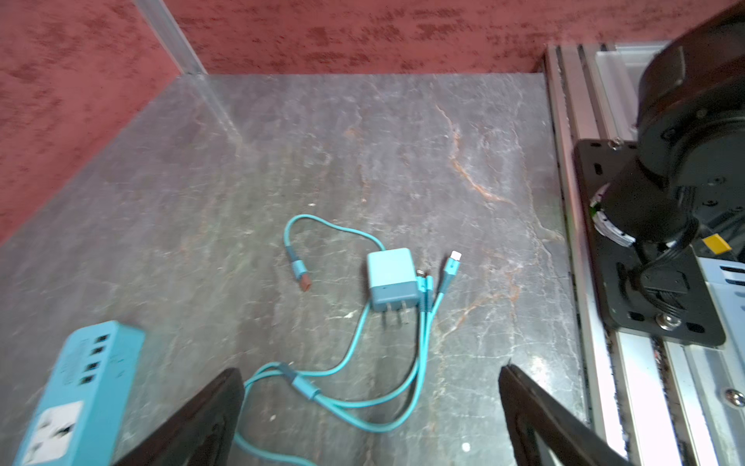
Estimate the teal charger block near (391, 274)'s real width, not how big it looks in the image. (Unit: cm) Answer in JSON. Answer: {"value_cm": 4.1}
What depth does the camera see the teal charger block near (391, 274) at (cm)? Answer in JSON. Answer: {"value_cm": 23.0}
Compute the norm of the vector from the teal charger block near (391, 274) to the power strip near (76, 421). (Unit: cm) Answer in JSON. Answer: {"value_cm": 27.1}
